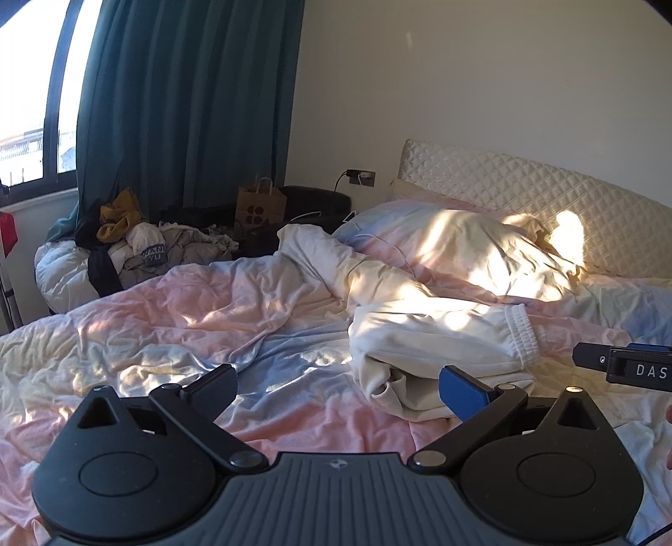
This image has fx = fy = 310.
Query: Tell me the distance from the viewpoint to the brown paper bag at <261, 206>. Roughly is fine.
Result: 177 centimeters.
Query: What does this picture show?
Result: It shows a sunlit bedroom with an unmade bed and a pile of clothes near the window, seen from behind a dark gripper.
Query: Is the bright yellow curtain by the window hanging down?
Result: The curtain is dark teal-blue, and it's hanging down.
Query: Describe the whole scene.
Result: An unmade bed with rumpled pastel bedding and a quilted headboard fills most of the view, with a folded white garment lying on it. Behind it are a pile of clothes, a brown paper bag, a dark teal curtain and a bright window. The dark jaws of a gripper are at the bottom of the picture, and patches of sunlight fall on the bed and wall.
